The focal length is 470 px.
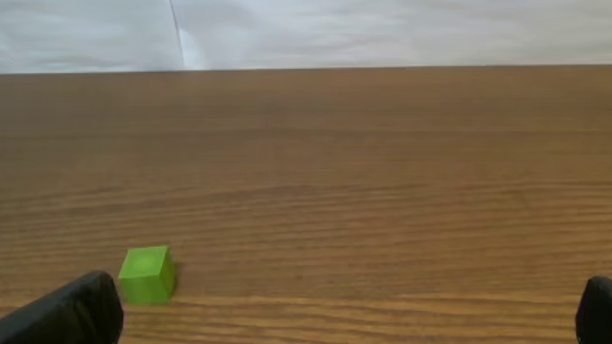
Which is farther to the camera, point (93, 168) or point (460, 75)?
point (460, 75)

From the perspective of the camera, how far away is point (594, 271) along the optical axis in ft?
1.019

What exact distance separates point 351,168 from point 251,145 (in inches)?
4.39

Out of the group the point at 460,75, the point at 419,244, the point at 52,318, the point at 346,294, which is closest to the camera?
the point at 52,318

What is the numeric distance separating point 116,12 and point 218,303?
46.0cm

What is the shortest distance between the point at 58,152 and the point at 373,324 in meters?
0.376

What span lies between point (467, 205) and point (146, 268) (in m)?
0.247

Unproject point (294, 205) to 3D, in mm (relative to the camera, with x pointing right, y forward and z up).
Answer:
(-9, 398, -28)

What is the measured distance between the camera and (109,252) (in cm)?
37.0

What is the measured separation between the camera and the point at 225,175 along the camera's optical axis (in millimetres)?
442

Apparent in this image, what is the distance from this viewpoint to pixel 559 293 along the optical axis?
0.299 metres

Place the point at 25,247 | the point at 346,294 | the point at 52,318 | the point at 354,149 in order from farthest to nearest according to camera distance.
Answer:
1. the point at 354,149
2. the point at 25,247
3. the point at 346,294
4. the point at 52,318

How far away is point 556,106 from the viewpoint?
0.504 meters

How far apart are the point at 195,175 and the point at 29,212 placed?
0.457 ft

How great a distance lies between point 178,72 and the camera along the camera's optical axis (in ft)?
2.151

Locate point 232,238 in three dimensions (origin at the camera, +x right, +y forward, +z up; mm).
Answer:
(-55, 371, -51)

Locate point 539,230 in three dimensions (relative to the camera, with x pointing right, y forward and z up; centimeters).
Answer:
(18.0, 34.8, -4.5)

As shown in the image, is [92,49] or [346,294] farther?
[92,49]

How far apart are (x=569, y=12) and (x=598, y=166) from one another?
0.833 feet

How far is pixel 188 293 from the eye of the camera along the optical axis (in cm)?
32.9

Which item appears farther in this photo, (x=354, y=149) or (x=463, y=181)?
(x=354, y=149)

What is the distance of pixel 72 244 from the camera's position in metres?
0.381

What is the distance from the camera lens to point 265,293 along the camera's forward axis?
323 mm
